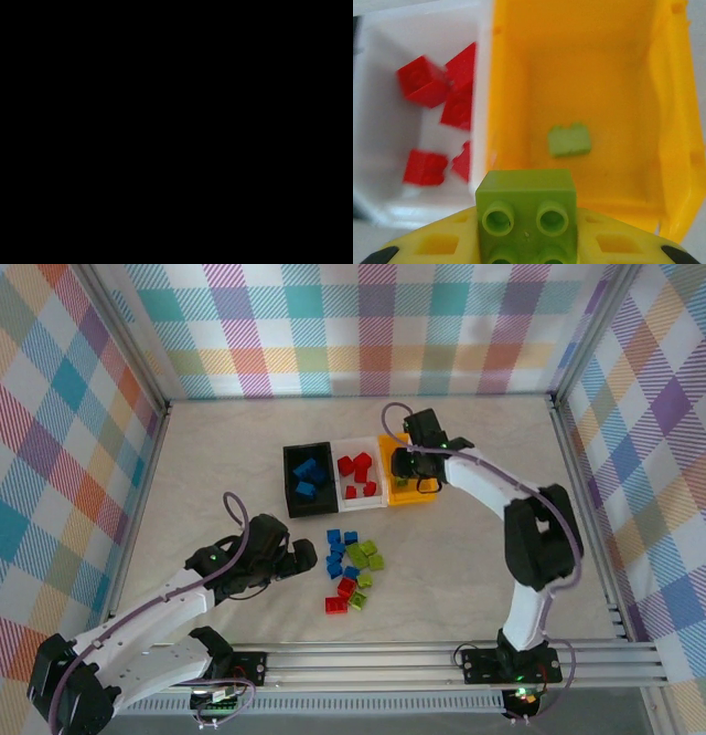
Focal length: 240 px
point <472, 148> behind the green brick at <526, 194> (depth)	3.2 inches
camera-to-yellow bin at <677, 105> distance	5.2 inches
camera-to-point <368, 5> distance	12.1 inches
measured distance the yellow bin at <677, 105> to the green brick at <526, 194>	4.2 inches
point <506, 217> depth estimate	3.0 inches
point <401, 79> vs point <563, 178> farther	point <401, 79>
